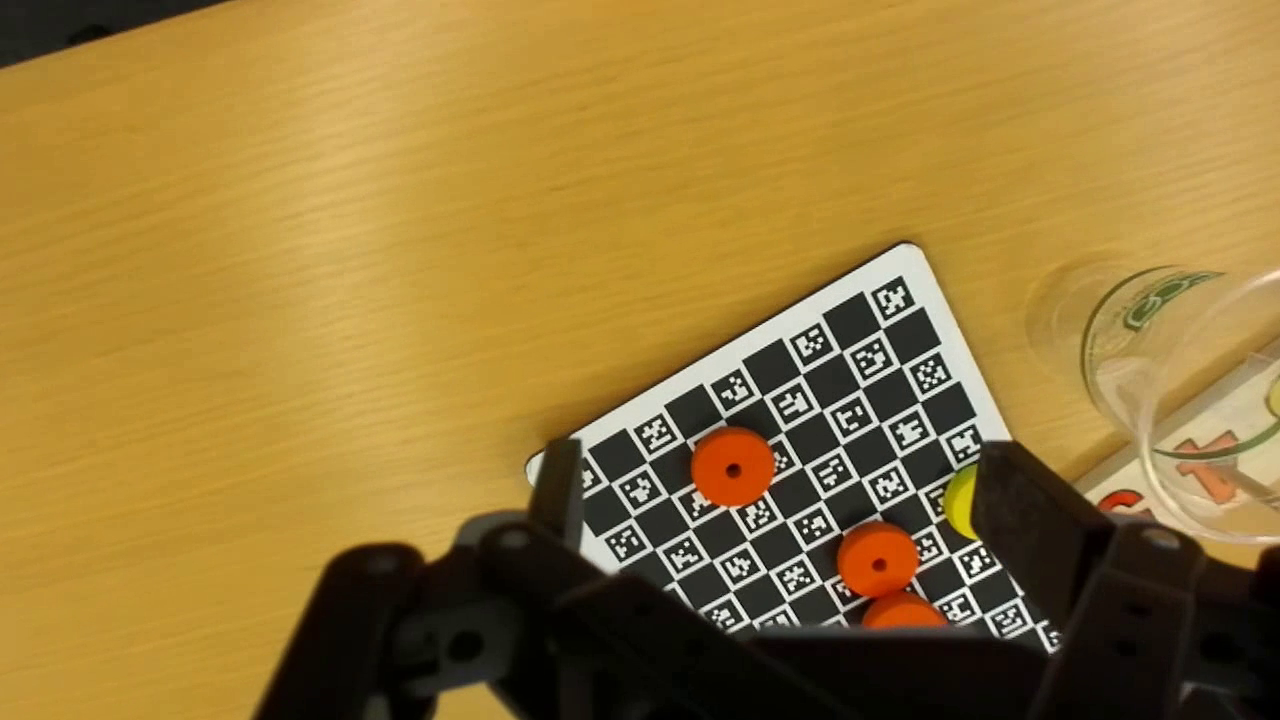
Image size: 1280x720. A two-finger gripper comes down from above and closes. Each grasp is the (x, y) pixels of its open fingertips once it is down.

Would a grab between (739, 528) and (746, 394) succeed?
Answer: Yes

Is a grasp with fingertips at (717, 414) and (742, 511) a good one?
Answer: Yes

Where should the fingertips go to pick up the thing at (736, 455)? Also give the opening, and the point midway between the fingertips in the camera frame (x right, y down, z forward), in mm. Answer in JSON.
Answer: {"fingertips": [[671, 485], [794, 439]], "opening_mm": 59, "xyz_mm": [41, 45, 334]}

